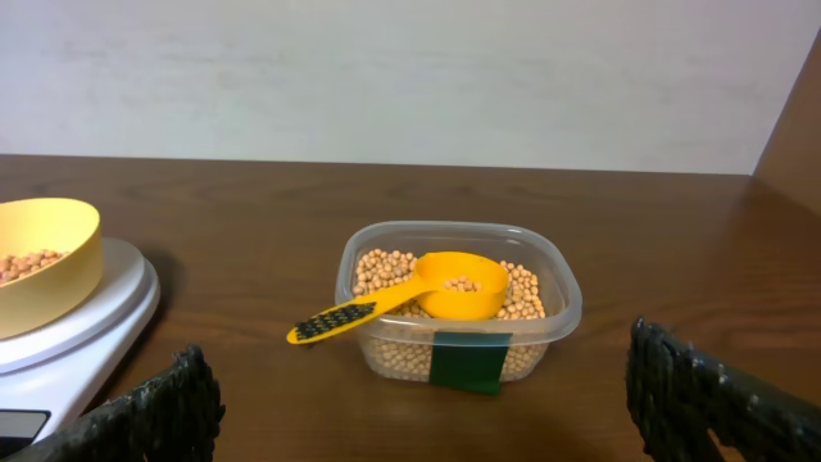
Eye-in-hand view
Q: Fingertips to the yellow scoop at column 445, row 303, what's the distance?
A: The straight-line distance between the gripper tips and the yellow scoop at column 445, row 303 is 0.170 meters.
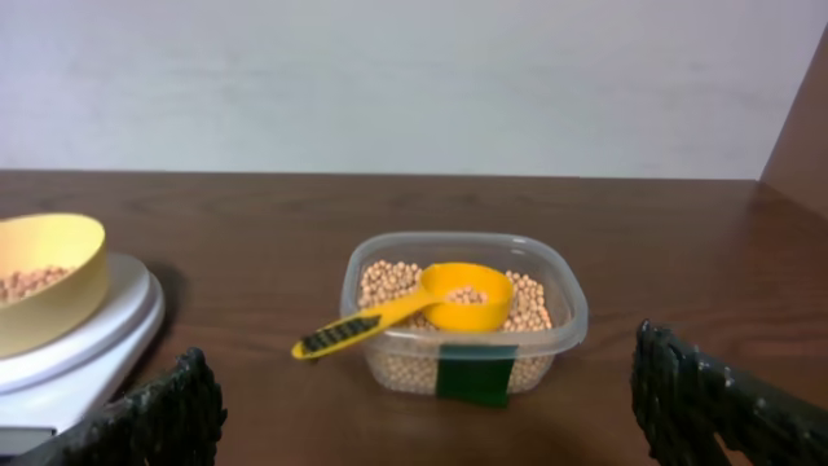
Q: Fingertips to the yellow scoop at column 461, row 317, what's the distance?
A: The straight-line distance between the gripper tips and the yellow scoop at column 461, row 317 is 0.174 meters.
